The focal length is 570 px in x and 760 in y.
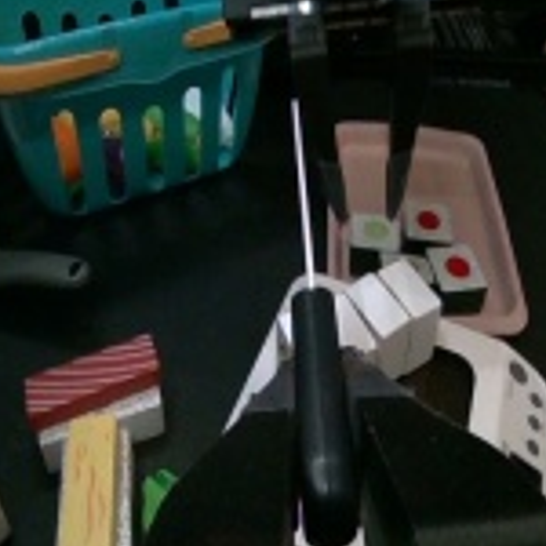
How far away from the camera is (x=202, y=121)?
1.615ft

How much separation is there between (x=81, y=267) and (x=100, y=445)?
0.393 ft

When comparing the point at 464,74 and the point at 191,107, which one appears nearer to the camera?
the point at 191,107

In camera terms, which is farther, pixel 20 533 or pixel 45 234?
pixel 45 234

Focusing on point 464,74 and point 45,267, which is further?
point 464,74

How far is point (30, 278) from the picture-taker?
0.402 metres

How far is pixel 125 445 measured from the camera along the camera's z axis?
329 mm

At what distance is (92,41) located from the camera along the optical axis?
395 millimetres

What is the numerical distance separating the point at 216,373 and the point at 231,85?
0.222 metres

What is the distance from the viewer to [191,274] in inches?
17.85

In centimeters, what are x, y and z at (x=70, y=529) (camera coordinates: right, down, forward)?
(-10.0, 9.6, 28.6)

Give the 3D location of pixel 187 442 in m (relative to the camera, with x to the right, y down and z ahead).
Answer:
(-0.053, 0.080, 0.359)

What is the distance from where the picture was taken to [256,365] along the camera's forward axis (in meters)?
0.377

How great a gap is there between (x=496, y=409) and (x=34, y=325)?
31.8cm

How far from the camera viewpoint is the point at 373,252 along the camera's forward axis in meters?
0.438

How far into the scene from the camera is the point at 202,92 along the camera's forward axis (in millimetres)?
470

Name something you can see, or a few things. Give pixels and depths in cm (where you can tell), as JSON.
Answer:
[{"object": "teal basket", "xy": [96, 45], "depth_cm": 39.7}, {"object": "pink tray", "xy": [442, 191]}]

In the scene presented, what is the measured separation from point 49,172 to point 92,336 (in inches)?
4.44
